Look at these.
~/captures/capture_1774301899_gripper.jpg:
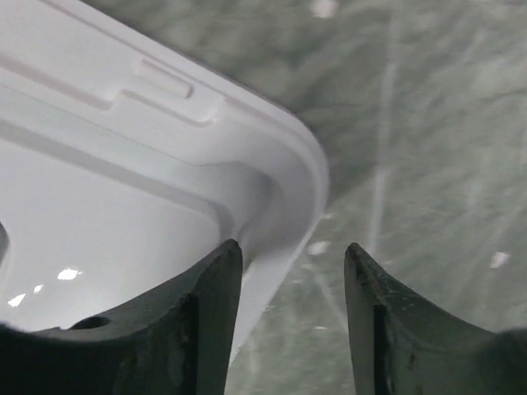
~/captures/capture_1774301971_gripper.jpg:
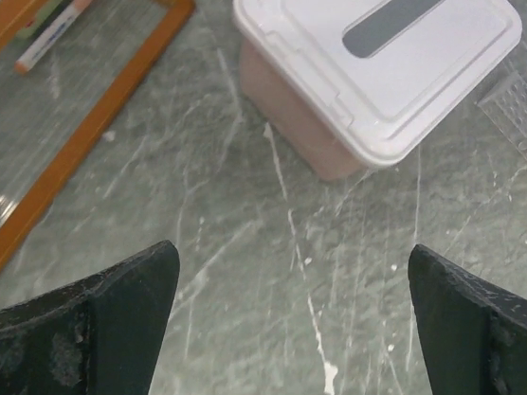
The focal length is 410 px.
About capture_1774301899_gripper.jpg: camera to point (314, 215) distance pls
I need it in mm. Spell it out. One hundred sixty-seven millimetres.
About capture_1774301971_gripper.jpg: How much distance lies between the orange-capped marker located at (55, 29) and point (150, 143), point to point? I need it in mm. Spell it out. One hundred fifty millimetres.
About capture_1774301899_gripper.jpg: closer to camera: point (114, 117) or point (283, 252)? Point (114, 117).
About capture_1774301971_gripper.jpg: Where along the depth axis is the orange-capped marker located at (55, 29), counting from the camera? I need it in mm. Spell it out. Four hundred fifty-three millimetres.
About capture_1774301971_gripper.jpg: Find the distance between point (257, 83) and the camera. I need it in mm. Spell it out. Four hundred forty-seven millimetres.
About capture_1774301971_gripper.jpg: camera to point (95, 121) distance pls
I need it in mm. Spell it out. Four hundred forty millimetres.
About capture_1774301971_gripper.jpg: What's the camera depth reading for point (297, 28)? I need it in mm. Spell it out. Three hundred sixty-five millimetres.
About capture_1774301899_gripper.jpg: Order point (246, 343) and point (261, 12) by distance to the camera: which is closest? Point (261, 12).
